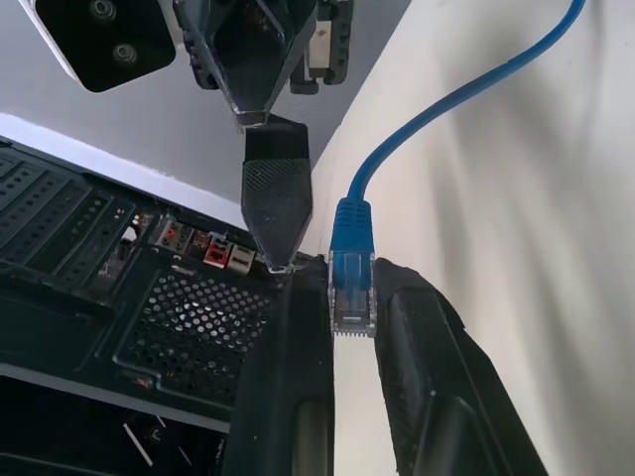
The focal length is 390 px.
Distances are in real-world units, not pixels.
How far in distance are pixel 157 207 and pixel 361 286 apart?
336 mm

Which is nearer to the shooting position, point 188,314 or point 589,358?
point 589,358

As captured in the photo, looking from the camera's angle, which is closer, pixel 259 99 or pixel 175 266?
pixel 259 99

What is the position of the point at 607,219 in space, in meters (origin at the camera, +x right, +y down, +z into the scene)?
(0.106, -0.008, 0.141)

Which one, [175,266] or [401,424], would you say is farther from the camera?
[175,266]

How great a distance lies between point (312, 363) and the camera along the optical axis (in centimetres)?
6.3

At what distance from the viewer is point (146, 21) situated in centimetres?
13.3

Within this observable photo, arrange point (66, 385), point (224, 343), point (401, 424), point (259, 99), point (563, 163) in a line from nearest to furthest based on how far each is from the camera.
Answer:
point (401, 424) < point (259, 99) < point (563, 163) < point (66, 385) < point (224, 343)

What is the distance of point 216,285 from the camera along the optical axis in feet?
1.144

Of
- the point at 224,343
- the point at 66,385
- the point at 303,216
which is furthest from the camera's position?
the point at 224,343

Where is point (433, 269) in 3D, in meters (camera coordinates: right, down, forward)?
(0.069, 0.017, 0.235)

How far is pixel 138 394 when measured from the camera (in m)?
0.260

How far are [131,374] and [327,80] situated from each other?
234 mm

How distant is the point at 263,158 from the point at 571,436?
0.439 ft

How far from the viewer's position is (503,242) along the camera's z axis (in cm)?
18.6

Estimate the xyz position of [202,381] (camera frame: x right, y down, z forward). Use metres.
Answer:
(-0.083, 0.102, 0.283)

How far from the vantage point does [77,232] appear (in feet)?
1.090

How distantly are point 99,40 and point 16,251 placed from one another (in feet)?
0.803

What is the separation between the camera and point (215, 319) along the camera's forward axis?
32.4 centimetres

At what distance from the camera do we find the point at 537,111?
0.642 ft

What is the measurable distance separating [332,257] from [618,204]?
115 mm

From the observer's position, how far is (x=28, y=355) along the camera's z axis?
252mm
